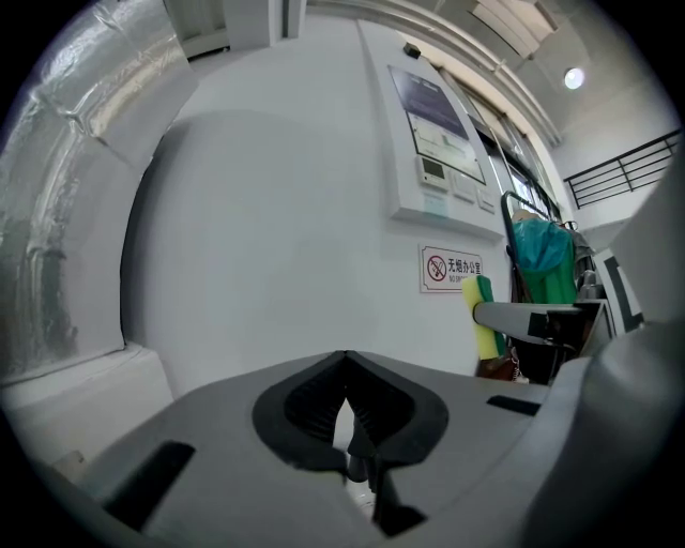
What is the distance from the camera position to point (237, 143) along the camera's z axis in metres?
0.297

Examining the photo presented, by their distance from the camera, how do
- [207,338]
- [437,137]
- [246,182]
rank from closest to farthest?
[207,338] → [246,182] → [437,137]

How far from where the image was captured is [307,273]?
309 mm

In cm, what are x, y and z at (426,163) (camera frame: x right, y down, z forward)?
(21.3, -28.1, 33.8)

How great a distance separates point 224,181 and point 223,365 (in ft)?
1.283

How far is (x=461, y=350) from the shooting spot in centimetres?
36.7

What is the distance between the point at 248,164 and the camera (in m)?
0.301

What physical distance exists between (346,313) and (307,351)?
0.107 m

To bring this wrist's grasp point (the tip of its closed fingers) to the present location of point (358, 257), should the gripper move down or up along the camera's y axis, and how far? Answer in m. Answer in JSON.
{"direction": "up", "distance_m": 0.086}

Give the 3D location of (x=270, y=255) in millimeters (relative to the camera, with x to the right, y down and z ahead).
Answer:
(-141, -35, 296)

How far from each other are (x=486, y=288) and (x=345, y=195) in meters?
0.318

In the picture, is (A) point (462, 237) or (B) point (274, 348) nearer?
(B) point (274, 348)

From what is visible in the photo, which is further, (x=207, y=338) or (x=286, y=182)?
(x=286, y=182)

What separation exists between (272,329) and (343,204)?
29.5cm

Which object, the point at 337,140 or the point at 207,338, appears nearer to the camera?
the point at 207,338

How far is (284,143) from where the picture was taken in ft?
1.062

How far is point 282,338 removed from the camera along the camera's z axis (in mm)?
284

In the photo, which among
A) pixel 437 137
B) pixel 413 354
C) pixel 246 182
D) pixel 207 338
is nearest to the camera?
pixel 207 338

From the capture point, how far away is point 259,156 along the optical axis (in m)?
0.308

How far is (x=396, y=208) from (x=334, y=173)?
16.5cm

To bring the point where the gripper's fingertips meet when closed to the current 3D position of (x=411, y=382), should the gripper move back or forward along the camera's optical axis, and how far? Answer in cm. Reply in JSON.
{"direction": "back", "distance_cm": 4.8}

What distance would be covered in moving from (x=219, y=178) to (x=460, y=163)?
0.677 meters

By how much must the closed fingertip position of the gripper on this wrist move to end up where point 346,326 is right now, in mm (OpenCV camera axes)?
(-1, 55, 204)

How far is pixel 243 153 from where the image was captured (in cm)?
30.0

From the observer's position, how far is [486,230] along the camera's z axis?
1.264 ft

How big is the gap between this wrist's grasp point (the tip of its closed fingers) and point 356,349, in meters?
0.229

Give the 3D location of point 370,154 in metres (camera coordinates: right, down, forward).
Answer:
(0.074, -0.317, 0.371)
